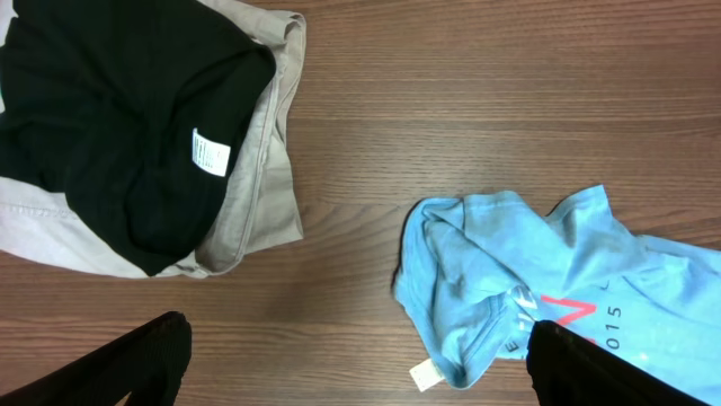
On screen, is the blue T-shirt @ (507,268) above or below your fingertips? Above
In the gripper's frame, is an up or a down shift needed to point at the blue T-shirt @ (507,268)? Down
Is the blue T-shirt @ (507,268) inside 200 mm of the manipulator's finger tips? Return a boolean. False
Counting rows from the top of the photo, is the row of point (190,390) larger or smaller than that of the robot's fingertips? Larger
